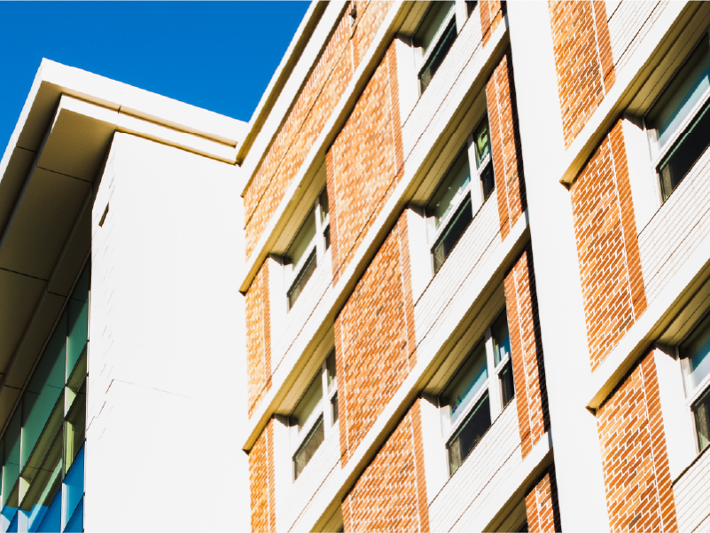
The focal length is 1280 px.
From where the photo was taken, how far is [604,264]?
13836mm

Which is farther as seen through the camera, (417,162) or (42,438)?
(42,438)

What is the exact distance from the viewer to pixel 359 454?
17.7m

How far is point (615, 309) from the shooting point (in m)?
13.4

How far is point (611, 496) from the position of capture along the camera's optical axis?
1254 cm

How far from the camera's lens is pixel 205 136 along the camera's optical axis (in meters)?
25.9

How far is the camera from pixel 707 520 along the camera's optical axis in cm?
1113

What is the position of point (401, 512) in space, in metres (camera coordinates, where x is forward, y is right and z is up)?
(16.41, 0.60, -3.14)

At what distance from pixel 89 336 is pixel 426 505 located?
32.7ft

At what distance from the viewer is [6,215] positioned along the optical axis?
27125mm

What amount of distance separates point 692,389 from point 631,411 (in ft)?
2.09

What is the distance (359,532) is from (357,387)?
221 centimetres

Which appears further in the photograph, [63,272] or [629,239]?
[63,272]

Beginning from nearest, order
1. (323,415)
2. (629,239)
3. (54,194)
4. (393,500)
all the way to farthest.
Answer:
(629,239), (393,500), (323,415), (54,194)

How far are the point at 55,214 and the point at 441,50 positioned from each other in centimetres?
1058

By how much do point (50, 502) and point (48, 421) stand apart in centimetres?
258

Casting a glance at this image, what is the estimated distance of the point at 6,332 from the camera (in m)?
29.5

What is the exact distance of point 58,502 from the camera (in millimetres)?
23688

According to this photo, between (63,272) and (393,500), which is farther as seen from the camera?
(63,272)

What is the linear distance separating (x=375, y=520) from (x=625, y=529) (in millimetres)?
5353

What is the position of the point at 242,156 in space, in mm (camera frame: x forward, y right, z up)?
(25688, -2253, 2199)

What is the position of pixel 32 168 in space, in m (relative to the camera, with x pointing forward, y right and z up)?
(26.22, -6.59, 1.99)

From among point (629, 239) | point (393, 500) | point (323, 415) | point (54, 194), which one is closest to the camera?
point (629, 239)
